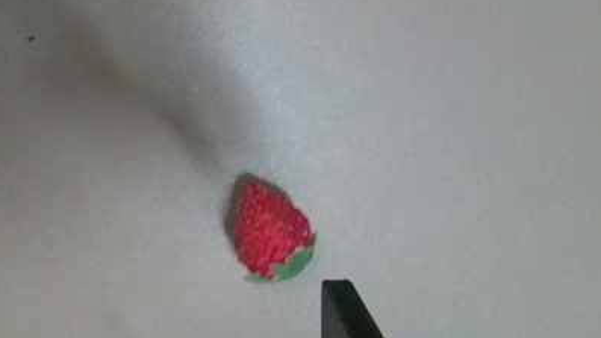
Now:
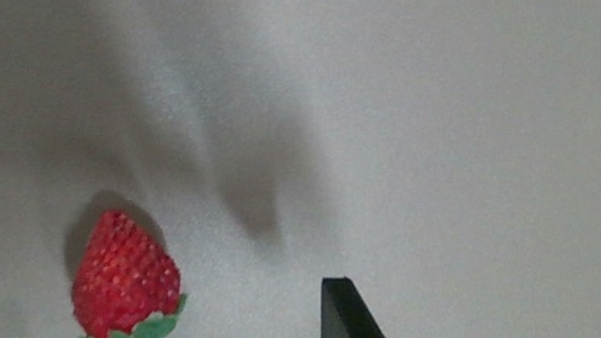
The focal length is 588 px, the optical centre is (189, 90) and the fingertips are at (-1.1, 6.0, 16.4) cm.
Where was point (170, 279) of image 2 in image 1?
[303, 223]
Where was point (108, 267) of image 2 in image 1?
[258, 222]
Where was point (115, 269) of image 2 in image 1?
[264, 222]
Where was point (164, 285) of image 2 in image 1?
[299, 228]
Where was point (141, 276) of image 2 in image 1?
[283, 224]
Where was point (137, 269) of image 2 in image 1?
[279, 220]
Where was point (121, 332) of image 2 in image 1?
[278, 264]
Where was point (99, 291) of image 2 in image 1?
[256, 239]
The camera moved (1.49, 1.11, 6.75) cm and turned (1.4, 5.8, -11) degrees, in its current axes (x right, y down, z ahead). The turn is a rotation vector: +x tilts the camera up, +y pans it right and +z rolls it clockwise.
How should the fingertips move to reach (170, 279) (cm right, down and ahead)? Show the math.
Same point in image 1: (303, 223)
Lens distortion: small
Corrected for the turn = (303, 223) rotated by (-1.4, -5.8, 11) degrees = (215, 250)
Shift in x = 215 − 170 = 45 px
Pixels from centre = 215 − 189 = 26 px
Depth = (focal length × move right − pixels from centre × move ahead) / shift = (588 × 1.49 − 26 × 6.75) / 45 = (876.12 − 175.5) / 45 = 700.62 / 45 = 15.6 cm
Right of the camera = (x − centre x) × depth / focal length = (170 − 189) × 15.6 / 588 = -0.5 cm
Down from the camera = (y − centre y) × depth / focal length = (279 − 90) × 15.6 / 588 = 5.0 cm
From the fingertips = (right, down, depth) − fingertips = (-0.5, 5.0, 15.6) − (-1.1, 6.0, 16.4) = (0.6, -1.0, -0.8) cm
If I closed now, would that point be between the fingertips? maybe
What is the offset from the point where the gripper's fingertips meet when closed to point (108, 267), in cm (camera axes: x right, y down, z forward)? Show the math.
Same point in image 1: (258, 222)
Lens distortion: small
Corrected for the turn = (258, 222) rotated by (-1.4, -5.8, 11) degrees = (171, 242)
Shift in x = 171 − 108 = 63 px
Pixels from centre = 171 − 189 = -18 px
Depth = (focal length × move right − pixels from centre × move ahead) / shift = (588 × 1.49 − (-18) × 6.75) / 63 = (876.12 − (-121.5)) / 63 = 997.62 / 63 = 15.8 cm
Right of the camera = (x − centre x) × depth / focal length = (108 − 189) × 15.8 / 588 = -2.2 cm
Down from the camera = (y − centre y) × depth / focal length = (267 − 90) × 15.8 / 588 = 4.8 cm
From the fingertips = (right, down, depth) − fingertips = (-2.2, 4.8, 15.8) − (-1.1, 6.0, 16.4) = (-1.1, -1.2, -0.6) cm
If I closed now, would that point be between the fingertips? maybe
